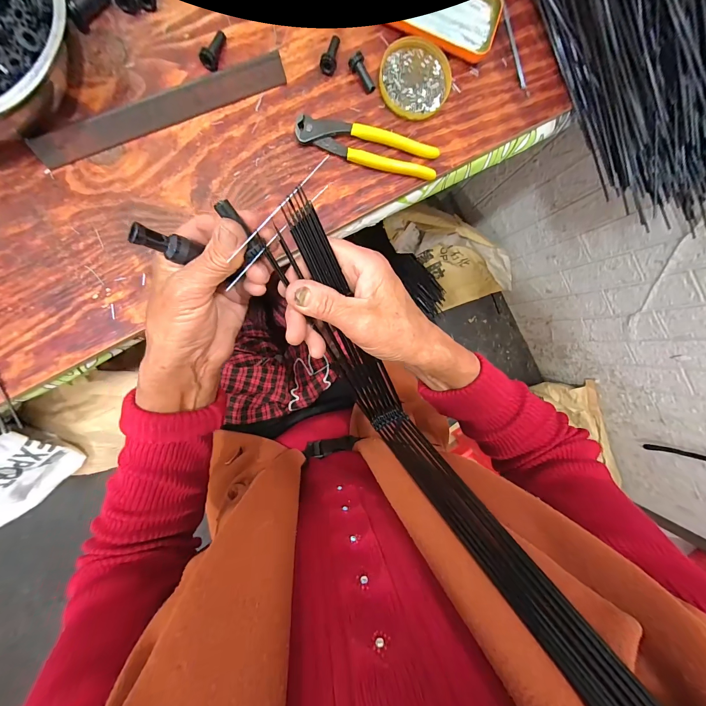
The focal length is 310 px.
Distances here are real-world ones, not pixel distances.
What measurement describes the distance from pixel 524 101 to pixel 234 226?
427mm

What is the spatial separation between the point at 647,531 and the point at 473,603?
0.19 meters

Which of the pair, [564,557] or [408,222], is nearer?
[564,557]

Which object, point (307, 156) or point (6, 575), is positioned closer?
point (307, 156)

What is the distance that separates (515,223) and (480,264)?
162 millimetres

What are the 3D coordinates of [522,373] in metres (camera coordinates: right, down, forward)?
(0.673, 0.080, 1.226)

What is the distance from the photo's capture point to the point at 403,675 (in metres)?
0.13

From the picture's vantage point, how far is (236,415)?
480 mm

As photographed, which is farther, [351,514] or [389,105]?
[389,105]

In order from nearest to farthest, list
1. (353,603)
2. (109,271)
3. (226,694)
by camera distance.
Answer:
1. (226,694)
2. (353,603)
3. (109,271)

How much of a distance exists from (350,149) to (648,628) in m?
0.43

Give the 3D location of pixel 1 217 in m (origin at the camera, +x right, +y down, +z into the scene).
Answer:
(-0.359, -0.139, 0.316)

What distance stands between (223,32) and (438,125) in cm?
25.6

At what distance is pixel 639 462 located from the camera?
0.97 meters

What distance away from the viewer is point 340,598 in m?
0.16

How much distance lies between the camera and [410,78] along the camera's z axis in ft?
1.20

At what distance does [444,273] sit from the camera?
46.31 inches

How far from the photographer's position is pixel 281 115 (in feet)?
1.15

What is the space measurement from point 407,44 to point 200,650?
555 millimetres

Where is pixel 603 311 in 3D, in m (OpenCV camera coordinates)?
(0.682, -0.114, 0.842)

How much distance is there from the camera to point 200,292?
0.670ft

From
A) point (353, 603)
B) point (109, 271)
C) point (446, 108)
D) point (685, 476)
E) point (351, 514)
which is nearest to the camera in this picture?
point (353, 603)

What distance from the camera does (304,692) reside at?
0.425 ft
